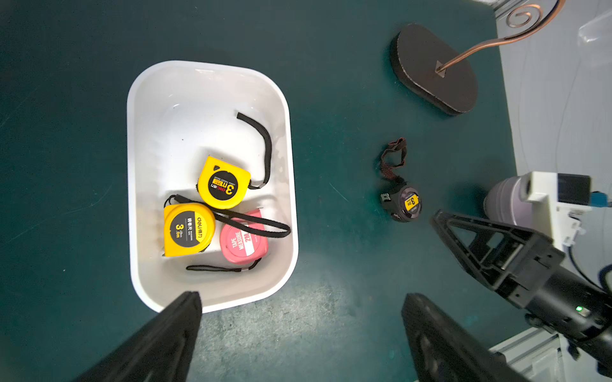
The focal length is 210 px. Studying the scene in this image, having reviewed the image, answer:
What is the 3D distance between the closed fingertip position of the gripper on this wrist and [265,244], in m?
0.191

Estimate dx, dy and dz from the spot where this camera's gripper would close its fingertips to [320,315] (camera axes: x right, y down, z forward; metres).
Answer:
(0.027, 0.131, 0.223)

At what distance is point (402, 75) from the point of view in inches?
15.48

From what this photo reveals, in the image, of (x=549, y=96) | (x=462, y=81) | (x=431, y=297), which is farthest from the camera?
(x=549, y=96)

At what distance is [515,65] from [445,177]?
1.153ft

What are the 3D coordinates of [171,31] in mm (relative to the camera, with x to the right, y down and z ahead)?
(-175, -192, 285)

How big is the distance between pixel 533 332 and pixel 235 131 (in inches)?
28.31

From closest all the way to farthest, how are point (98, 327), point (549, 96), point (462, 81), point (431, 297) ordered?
point (98, 327)
point (431, 297)
point (462, 81)
point (549, 96)

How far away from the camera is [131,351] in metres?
0.064

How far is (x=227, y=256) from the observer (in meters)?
0.264

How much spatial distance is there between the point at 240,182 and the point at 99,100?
18.7cm

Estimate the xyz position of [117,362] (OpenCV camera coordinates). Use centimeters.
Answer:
(-5.2, 4.7, 6.0)

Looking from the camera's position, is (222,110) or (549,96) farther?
(549,96)

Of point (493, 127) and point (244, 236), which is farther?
point (493, 127)

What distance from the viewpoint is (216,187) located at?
261 mm

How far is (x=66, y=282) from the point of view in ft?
0.756

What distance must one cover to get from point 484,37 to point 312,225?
59.6cm

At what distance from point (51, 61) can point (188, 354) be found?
344 millimetres

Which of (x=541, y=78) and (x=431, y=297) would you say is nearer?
(x=431, y=297)

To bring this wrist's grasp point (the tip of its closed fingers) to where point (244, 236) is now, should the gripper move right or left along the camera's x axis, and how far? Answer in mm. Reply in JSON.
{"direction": "left", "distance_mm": 73}

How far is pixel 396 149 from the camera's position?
0.375 meters

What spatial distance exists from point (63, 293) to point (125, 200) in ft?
0.347

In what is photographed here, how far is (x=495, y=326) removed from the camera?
0.434 m

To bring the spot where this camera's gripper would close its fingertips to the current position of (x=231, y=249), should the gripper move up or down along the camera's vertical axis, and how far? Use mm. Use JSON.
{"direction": "down", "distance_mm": 24}

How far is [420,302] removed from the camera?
3.36 inches

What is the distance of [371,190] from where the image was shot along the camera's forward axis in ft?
1.199

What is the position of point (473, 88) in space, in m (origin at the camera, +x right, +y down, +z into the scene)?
(0.358, -0.190, 0.447)
